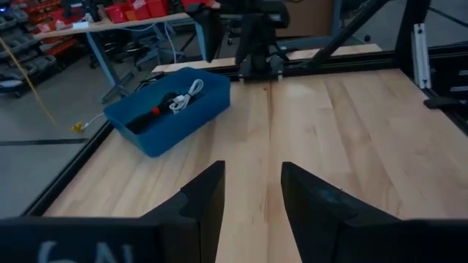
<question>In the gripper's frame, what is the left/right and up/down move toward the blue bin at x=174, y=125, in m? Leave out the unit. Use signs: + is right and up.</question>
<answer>(-0.136, -0.092)</answer>
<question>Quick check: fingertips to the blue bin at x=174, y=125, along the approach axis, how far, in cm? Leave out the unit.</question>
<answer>36.2</answer>
